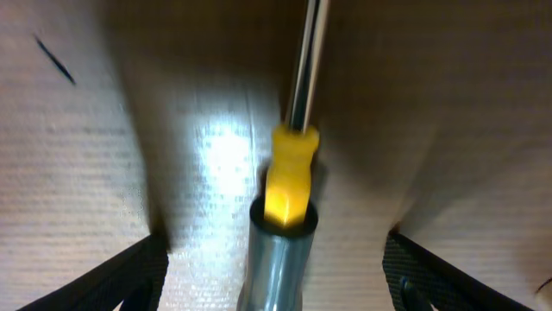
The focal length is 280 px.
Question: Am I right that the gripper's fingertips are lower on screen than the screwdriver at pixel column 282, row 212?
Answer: Yep.

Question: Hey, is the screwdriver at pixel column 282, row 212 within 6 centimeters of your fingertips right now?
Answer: Yep.

